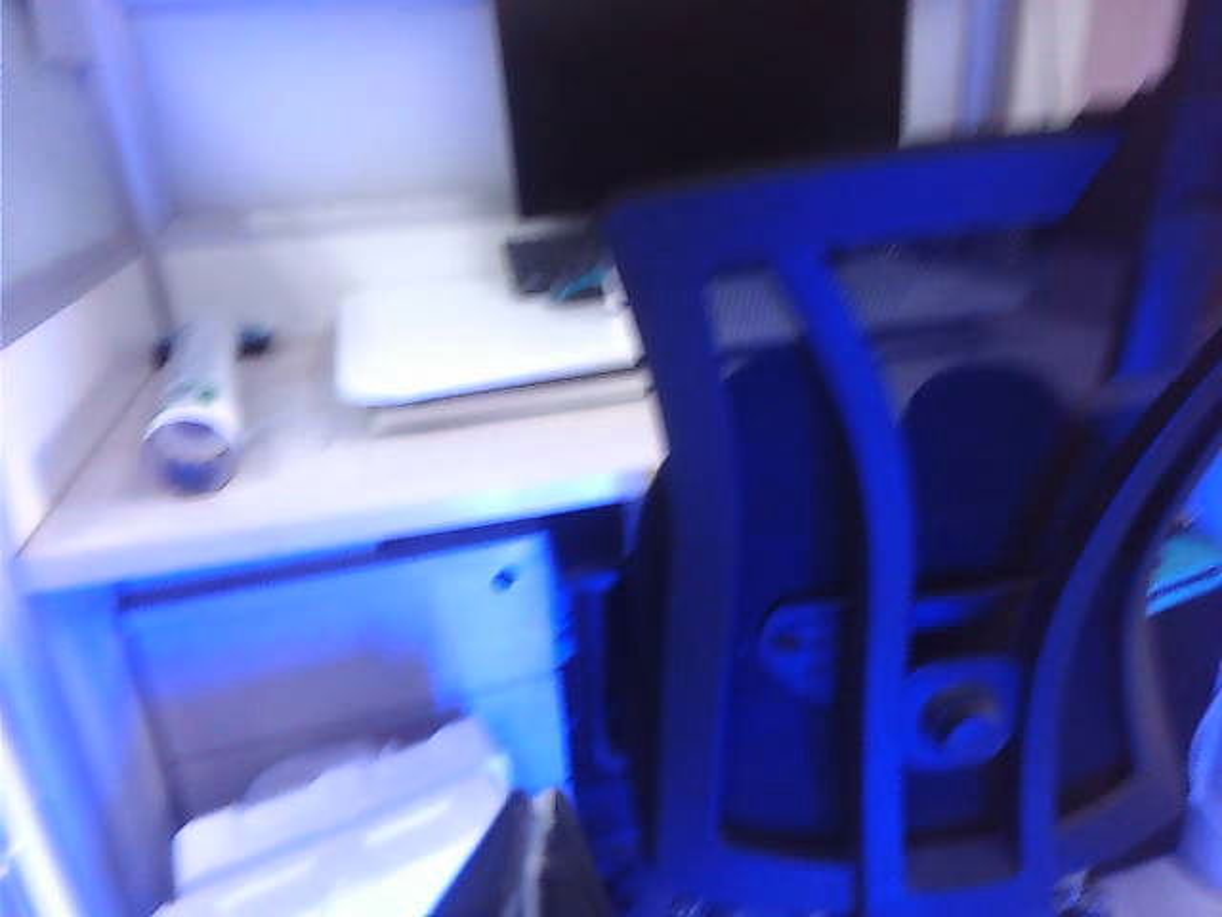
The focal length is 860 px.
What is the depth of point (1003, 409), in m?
0.511
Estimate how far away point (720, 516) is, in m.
0.550
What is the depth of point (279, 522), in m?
0.669
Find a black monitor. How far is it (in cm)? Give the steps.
Position in the image: (634, 94)
Edges: (510, 107), (898, 107)
Apparent span = 898 − 510 = 388 px
True span ≈ 50.7 cm
Distance from the camera = focal length × true span ÷ apparent span = 860 × 50.7 ÷ 388 = 112.4 cm
